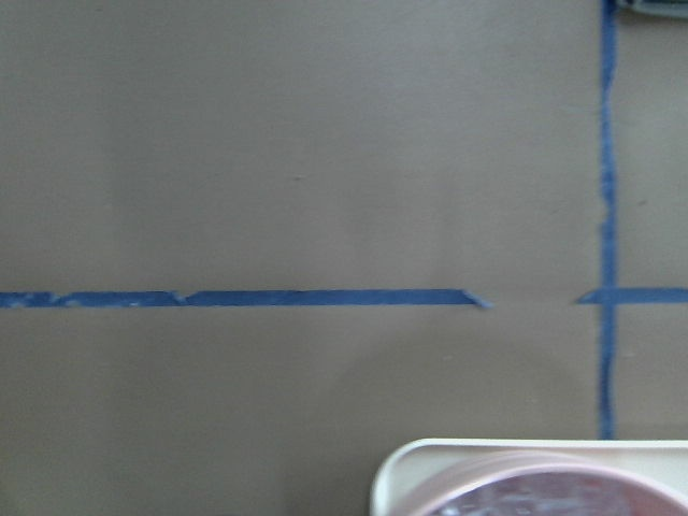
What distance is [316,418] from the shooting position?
0.312 metres

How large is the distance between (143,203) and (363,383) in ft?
0.592

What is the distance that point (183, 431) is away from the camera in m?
0.313

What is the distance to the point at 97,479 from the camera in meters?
0.313

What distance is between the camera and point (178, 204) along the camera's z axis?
0.317 meters

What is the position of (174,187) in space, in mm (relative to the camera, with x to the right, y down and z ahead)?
(-109, -44, 317)

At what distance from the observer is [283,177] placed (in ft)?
1.037

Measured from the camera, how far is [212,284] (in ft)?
1.034

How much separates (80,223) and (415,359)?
23.0 cm

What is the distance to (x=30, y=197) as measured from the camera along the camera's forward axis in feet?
1.045

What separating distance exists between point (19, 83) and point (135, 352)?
190 mm

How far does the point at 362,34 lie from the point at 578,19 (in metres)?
0.138

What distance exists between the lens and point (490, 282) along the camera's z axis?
12.28 inches

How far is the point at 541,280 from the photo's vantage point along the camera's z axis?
0.311m

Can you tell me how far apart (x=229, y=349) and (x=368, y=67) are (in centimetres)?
20.0

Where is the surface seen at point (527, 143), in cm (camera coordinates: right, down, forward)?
(11.5, -7.1, 31.3)

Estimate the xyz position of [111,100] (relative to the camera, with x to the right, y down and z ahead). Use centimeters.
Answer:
(-15.0, -10.0, 31.9)

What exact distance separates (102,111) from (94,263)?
0.098 metres
